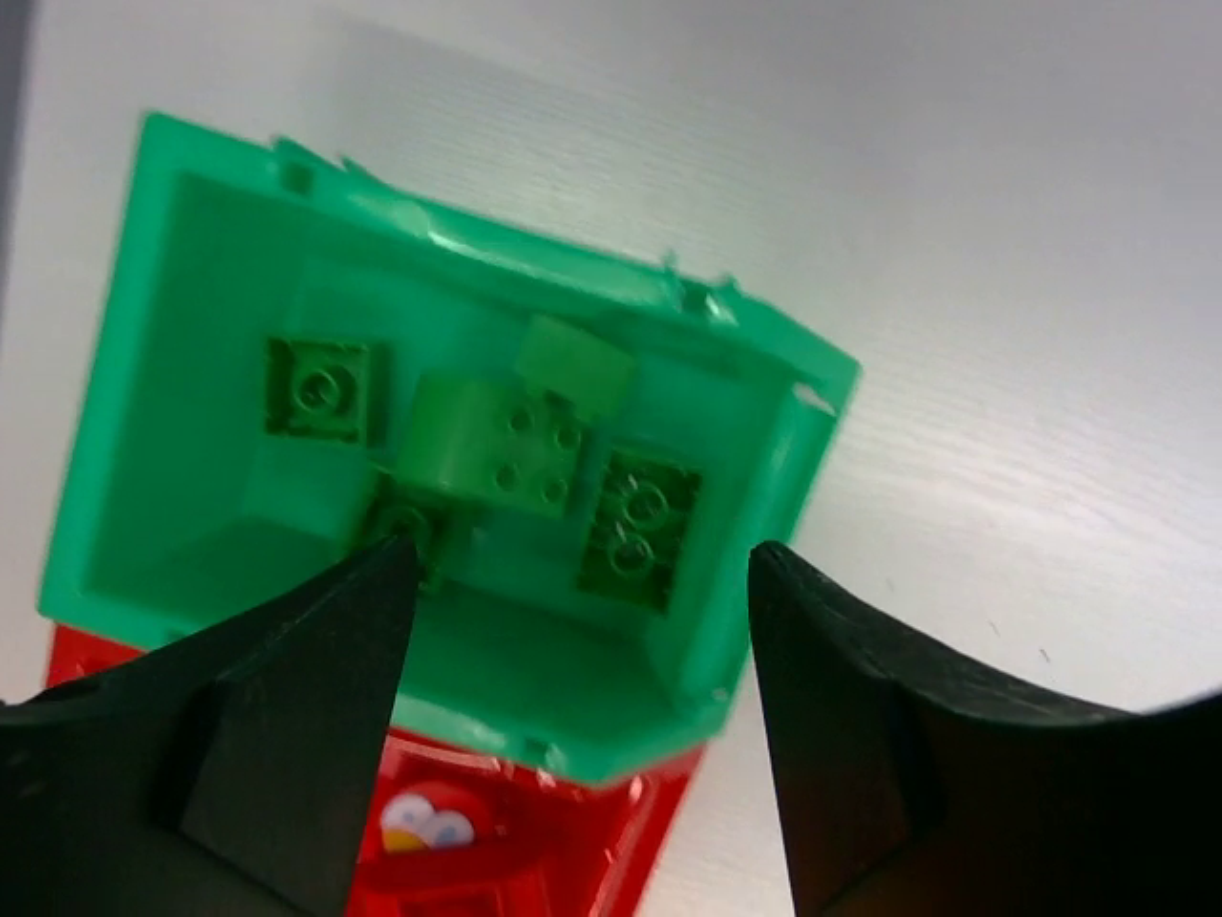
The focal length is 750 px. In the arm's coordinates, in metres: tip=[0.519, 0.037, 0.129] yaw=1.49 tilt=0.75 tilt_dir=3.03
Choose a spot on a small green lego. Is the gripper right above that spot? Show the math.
Small green lego: pixel (319, 392)
Where the gripper would land: (579, 485)
Error right in the picture ≈ -0.080 m
Error up in the picture ≈ 0.030 m
Picture right, in the arm's axes = (cos(yaw), sin(yaw)) = (cos(1.49), sin(1.49)) = (0.081, 0.997)
Picture up, in the arm's axes = (-sin(yaw), cos(yaw)) = (-0.997, 0.081)
Move = error right · picture right + error up · picture up = -0.080 · (0.081, 0.997) + 0.030 · (-0.997, 0.081) = (-0.036, -0.077) m
Target = tip + move = (0.519, 0.037) + (-0.036, -0.077) = (0.483, -0.040) m
Length of the move = √((-0.036)² + (-0.077)²) = 0.085 m
Lined up (within 0.02 m)? 0.085 ≥ 0.02, so no
